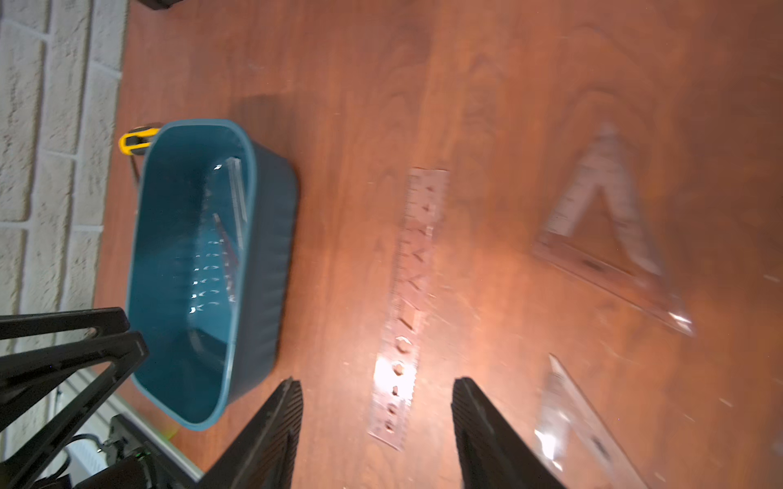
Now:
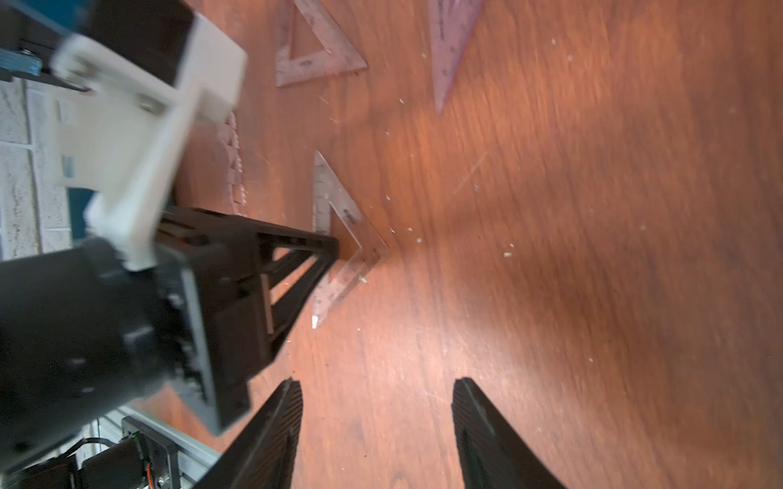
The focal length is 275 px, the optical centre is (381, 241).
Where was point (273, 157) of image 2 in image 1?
[489, 317]
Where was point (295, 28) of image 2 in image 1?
[589, 214]
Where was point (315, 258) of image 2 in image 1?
hidden
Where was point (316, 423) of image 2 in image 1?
out of view
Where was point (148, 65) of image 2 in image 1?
moved
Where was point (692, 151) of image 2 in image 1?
out of view
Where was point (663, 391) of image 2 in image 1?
out of view
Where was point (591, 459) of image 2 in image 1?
out of view
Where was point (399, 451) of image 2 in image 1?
out of view
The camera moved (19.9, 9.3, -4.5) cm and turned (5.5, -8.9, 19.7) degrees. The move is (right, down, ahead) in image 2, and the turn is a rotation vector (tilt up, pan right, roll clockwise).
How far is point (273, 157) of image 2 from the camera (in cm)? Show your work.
Match in image 1: (489, 317)
Lens distortion: small
Corrected for the turn = (489, 317) rotated by (-5.5, 8.9, -19.7) degrees = (572, 300)
Parallax in x = 572 - 273 = 299 px
Pixels from centre = 572 - 381 = 191 px
Depth = (focal length * move right - pixels from centre * move ahead) / parallax = (275 * 19.9 - 191 * (-4.5)) / 299 = (5472.5 - (-859.5)) / 299 = 6332 / 299 = 21.2 cm
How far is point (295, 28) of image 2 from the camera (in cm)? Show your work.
Match in image 1: (589, 214)
Lens distortion: small, but non-square pixels can throw off triangulation
Depth by eye ~ 19.2 cm
